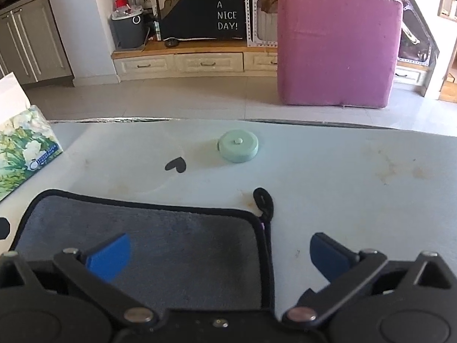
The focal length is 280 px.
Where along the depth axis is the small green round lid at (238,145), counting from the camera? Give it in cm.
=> ~35.6 cm
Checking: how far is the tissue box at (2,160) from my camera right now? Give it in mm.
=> ~306 mm
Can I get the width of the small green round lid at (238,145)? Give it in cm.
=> ~5.2 cm
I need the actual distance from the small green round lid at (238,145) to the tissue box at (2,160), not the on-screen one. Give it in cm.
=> ~34.0 cm
